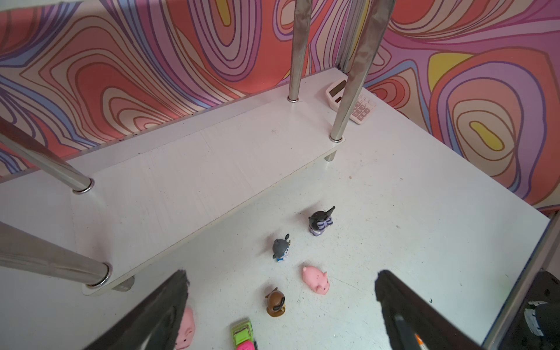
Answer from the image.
tell me up or down in the wrist image to point at the brown figurine at (275, 302)
A. up B. down
Answer: B
After going 30 cm forward, am I still short of the brown figurine at (275, 302)?
A. No B. Yes
Answer: A
